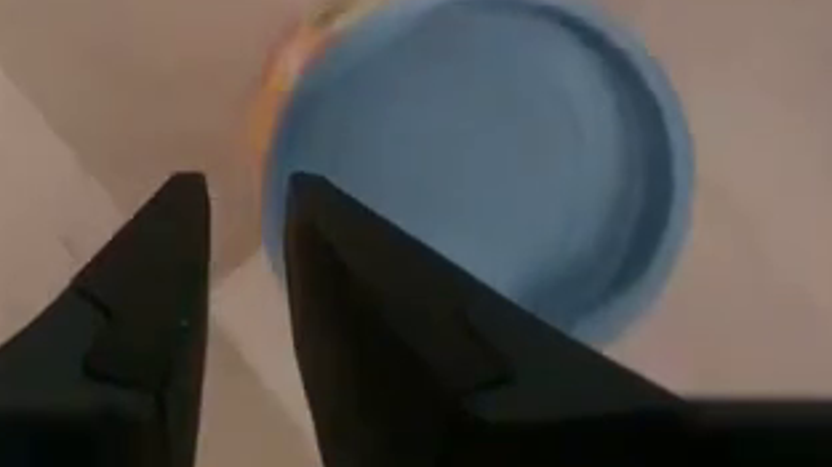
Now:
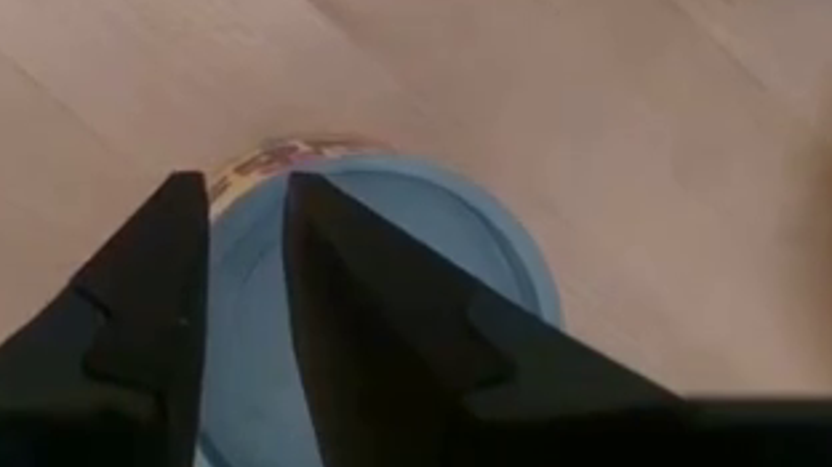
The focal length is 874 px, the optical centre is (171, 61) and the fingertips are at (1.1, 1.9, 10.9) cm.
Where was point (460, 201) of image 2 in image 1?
[587, 34]
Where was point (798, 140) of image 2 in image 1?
out of view
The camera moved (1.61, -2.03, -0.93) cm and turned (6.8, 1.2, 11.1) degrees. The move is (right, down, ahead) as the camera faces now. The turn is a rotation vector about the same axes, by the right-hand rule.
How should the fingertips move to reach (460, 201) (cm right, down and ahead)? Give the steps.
Same point in image 1: (587, 34)
Lens distortion: small
With the camera's turn undone = (587, 34) rotated by (-6.8, -1.2, -11.1) degrees = (561, 60)
Shift in y = 60 − 201 = -141 px
Pixels from centre = 60 − 61 = -1 px
Depth = (focal length × move down − pixels from centre × move ahead) / shift = (874 × (-2.03) − (-1) × (-0.93)) / (-141) = (-1774.22 − 0.93) / (-141) = -1775.15 / (-141) = 12.6 cm
Right of the camera = (x − centre x) × depth / focal length = (460 − 171) × 12.6 / 874 = 4.2 cm
Down from the camera = (y − centre y) × depth / focal length = (201 − 61) × 12.6 / 874 = 2.0 cm
From the fingertips = (right, down, depth) − fingertips = (4.2, 2.0, 12.6) − (1.1, 1.9, 10.9) = (3.1, 0.1, 1.7) cm
Would the fingertips close on that exact spot? no
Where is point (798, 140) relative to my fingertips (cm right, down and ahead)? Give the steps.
Same point in image 1: out of view, so can't triangulate
Estimated depth ≈ 17.0 cm
Right of the camera ≈ 12.4 cm
Down from the camera ≈ 1.6 cm
From the fingertips = (right, down, depth) − fingertips = (12.4, 1.6, 17.0) − (1.1, 1.9, 10.9) = (11.3, -0.3, 6.1) cm
Would the fingertips close on that exact spot? no
